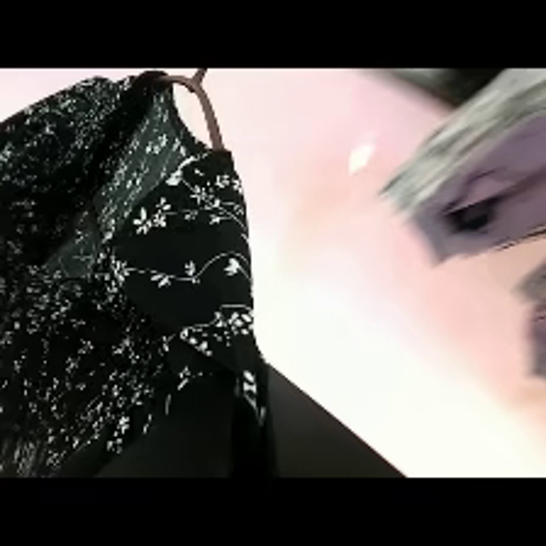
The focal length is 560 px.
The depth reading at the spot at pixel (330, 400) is fifty-nine centimetres.
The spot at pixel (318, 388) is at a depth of fifty-nine centimetres.
